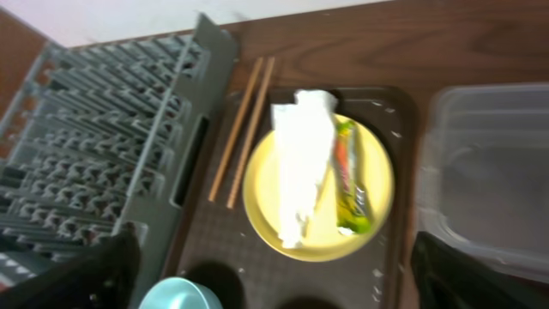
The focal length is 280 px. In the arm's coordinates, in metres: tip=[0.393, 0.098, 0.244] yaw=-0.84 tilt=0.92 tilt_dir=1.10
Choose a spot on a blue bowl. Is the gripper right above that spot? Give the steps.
Blue bowl: pixel (176, 293)
Where the gripper would land: (370, 268)
Gap right in the image ≈ -0.248 m
Gap up in the image ≈ -0.030 m
Image right, in the arm's axes = (cos(yaw), sin(yaw)) = (cos(-0.84), sin(-0.84)) = (0.667, -0.745)
Image up, in the arm's axes = (-sin(yaw), cos(yaw)) = (0.745, 0.667)
Move = gap right × image right + gap up × image up = -0.248 × (0.667, -0.745) + (-0.030) × (0.745, 0.667) = (-0.188, 0.165) m
Goal = tip + move = (0.393, 0.098) + (-0.188, 0.165) = (0.205, 0.263) m
Distance to move = √((-0.188)² + 0.165²) = 0.250 m
Lined up (within 0.02 m)? 0.250 ≥ 0.02, so no
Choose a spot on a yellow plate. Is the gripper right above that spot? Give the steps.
Yellow plate: pixel (327, 245)
Where the gripper would land: (370, 268)
Gap right in the image ≈ -0.044 m
Gap up in the image ≈ 0.025 m
Image right, in the arm's axes = (cos(yaw), sin(yaw)) = (cos(-0.84), sin(-0.84)) = (0.667, -0.745)
Image up, in the arm's axes = (-sin(yaw), cos(yaw)) = (0.745, 0.667)
Move = gap right × image right + gap up × image up = -0.044 × (0.667, -0.745) + 0.025 × (0.745, 0.667) = (-0.011, 0.049) m
Goal = tip + move = (0.393, 0.098) + (-0.011, 0.049) = (0.382, 0.147) m
Distance to move = √((-0.011)² + 0.049²) = 0.050 m
Lined up (within 0.02 m)? 0.050 ≥ 0.02, so no
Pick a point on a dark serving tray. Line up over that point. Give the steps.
Dark serving tray: pixel (221, 257)
Where the gripper would land: (370, 268)
Gap right in the image ≈ -0.192 m
Gap up in the image ≈ 0.015 m
Image right, in the arm's axes = (cos(yaw), sin(yaw)) = (cos(-0.84), sin(-0.84)) = (0.667, -0.745)
Image up, in the arm's axes = (-sin(yaw), cos(yaw)) = (0.745, 0.667)
Move = gap right × image right + gap up × image up = -0.192 × (0.667, -0.745) + 0.015 × (0.745, 0.667) = (-0.117, 0.153) m
Goal = tip + move = (0.393, 0.098) + (-0.117, 0.153) = (0.276, 0.251) m
Distance to move = √((-0.117)² + 0.153²) = 0.193 m
Lined up already (within 0.02 m)? 0.193 ≥ 0.02, so no
